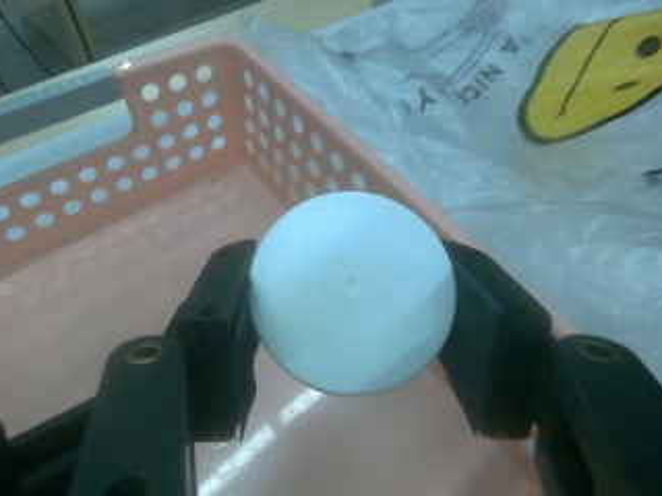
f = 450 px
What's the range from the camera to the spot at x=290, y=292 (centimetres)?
7.6 centimetres
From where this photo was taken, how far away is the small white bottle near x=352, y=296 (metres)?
0.076 metres
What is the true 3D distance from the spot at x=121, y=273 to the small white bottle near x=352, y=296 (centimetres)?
19.8 centimetres
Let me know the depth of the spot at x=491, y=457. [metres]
0.199 metres
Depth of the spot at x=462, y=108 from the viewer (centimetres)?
30.9 centimetres
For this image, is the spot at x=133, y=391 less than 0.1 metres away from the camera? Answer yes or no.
Yes
